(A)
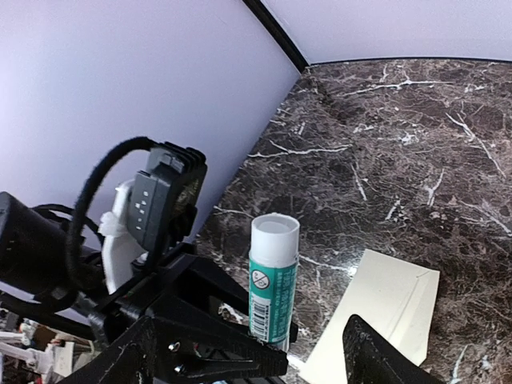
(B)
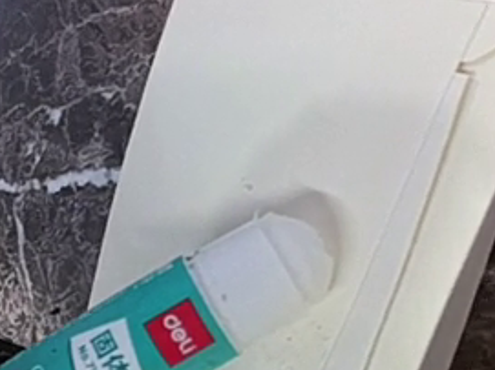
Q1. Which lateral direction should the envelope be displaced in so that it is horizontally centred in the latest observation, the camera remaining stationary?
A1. left

